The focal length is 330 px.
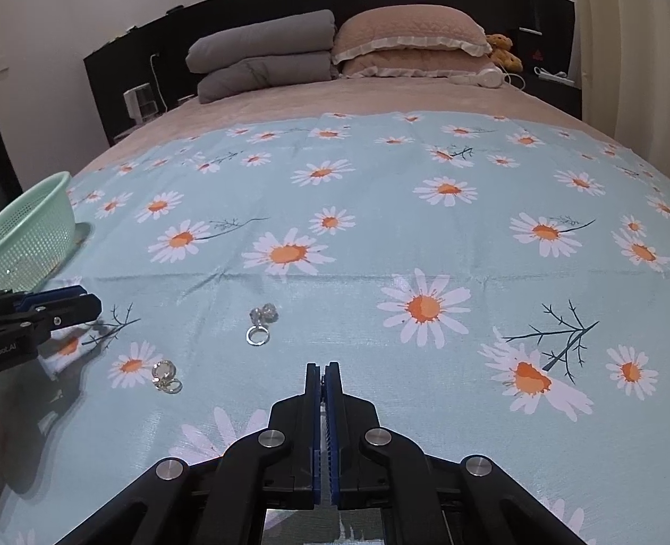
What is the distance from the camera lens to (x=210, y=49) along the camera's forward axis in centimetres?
108.7

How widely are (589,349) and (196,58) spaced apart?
1.555 meters

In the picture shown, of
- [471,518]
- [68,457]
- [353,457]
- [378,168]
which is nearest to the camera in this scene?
[471,518]

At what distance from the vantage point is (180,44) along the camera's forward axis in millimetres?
1398

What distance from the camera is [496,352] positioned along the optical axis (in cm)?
15.4

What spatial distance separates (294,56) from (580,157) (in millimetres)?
1181

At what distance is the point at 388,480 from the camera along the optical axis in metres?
0.063

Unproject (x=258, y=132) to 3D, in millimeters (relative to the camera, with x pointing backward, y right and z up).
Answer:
(-518, -128, 244)

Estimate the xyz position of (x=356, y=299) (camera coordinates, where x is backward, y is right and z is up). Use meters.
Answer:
(-0.193, 0.013, -0.016)

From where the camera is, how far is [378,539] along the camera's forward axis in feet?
0.298

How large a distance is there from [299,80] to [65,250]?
3.918 ft

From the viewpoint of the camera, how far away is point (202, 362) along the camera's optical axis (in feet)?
0.546

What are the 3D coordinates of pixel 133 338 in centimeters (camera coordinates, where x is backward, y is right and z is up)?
(-18.3, -13.2, -4.2)

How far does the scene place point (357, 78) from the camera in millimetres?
1157

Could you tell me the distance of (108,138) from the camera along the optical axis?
71.06 inches

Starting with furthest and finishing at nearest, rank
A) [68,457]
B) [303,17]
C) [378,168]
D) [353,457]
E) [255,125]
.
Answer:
1. [303,17]
2. [255,125]
3. [378,168]
4. [68,457]
5. [353,457]

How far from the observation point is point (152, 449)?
124mm

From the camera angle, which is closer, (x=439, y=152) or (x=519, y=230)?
(x=519, y=230)

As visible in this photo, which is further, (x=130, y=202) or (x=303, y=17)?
(x=303, y=17)

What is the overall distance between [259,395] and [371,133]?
1.329ft

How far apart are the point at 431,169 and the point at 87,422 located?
37.0 centimetres

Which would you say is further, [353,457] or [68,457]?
[68,457]

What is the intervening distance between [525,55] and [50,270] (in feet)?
6.614
